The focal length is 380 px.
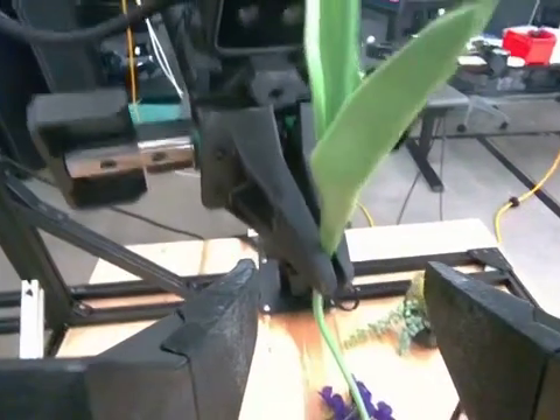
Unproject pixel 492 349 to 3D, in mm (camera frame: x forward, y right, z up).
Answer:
(69, 41, -27)

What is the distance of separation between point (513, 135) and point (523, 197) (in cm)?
98.4

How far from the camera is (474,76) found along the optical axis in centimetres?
190.4

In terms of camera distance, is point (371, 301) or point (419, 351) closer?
point (419, 351)

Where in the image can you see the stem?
(336, 351)

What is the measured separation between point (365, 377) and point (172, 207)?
77.45 inches

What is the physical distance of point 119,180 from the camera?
17.5 centimetres

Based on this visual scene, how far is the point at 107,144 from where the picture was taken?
155mm

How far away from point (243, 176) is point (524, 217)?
247.7 centimetres

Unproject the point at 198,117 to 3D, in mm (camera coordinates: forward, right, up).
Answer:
(154, -32, 37)

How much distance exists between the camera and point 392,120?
9.5 centimetres

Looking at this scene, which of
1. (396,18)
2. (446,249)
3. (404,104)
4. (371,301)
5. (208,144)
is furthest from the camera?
(396,18)

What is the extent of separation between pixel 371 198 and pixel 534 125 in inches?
74.88

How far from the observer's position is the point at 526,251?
1.902 m

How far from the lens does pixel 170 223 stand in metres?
2.180

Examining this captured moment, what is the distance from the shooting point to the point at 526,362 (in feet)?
0.195

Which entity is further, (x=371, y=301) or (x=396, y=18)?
(x=396, y=18)

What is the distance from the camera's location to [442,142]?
116.59 inches
